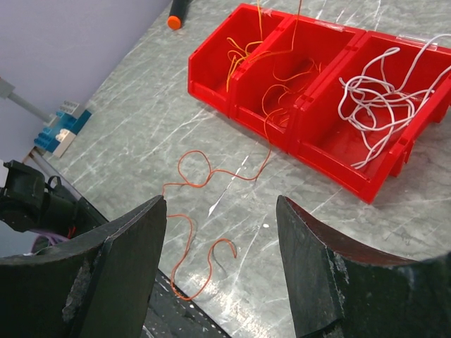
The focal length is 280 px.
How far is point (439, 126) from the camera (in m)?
0.338
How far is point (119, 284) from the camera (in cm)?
8.7
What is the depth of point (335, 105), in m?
0.365
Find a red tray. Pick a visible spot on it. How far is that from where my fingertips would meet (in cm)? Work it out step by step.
Where the fingertips would meet: pixel (220, 202), depth ≈ 14.9 cm
Red tray: pixel (312, 133), depth ≈ 36.4 cm
Forward = object depth - fingertip depth = 36.4 - 14.9 = 21.5 cm
Right of the fingertips ≈ 11.3 cm
Down from the fingertips ≈ -6.4 cm
Total distance = √(forward² + right² + down²) = √(21.5² + 11.3² + (-6.4)²) = 25.1 cm
